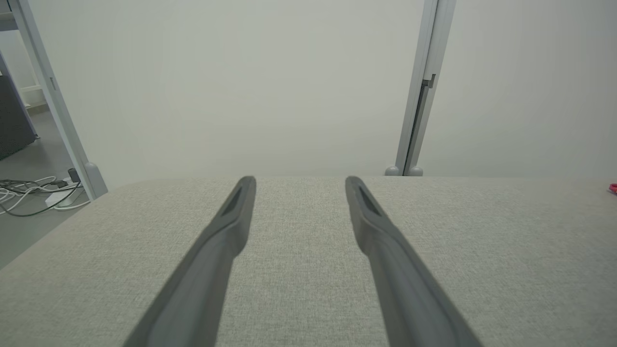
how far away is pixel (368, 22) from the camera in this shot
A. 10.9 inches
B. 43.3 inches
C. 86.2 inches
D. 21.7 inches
D. 21.7 inches
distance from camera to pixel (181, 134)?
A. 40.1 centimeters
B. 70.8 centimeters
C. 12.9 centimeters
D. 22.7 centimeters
B. 70.8 centimeters
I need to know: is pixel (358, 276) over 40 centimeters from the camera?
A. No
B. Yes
A. No
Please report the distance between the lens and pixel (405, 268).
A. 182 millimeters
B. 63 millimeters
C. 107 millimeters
B. 63 millimeters
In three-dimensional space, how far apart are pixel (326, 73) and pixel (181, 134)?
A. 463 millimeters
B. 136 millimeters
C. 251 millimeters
A. 463 millimeters
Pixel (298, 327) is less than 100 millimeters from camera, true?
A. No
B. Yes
A. No
